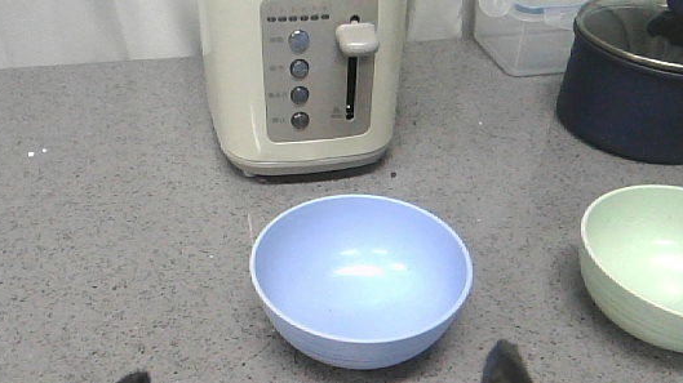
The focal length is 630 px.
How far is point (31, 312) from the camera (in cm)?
41.9
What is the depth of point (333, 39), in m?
0.448
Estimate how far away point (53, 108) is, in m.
0.619
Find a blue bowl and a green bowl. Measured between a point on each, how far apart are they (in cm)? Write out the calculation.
Blue bowl: at (363, 277), depth ≈ 43.7 cm
Green bowl: at (661, 245), depth ≈ 45.1 cm
Difference in the image plane ≈ 21.3 cm
Depth difference = 45.1 - 43.7 = 1.4 cm
Total distance = √(difference in the image plane² + depth difference²) = √(21.3² + 1.4²) = 21.3 cm
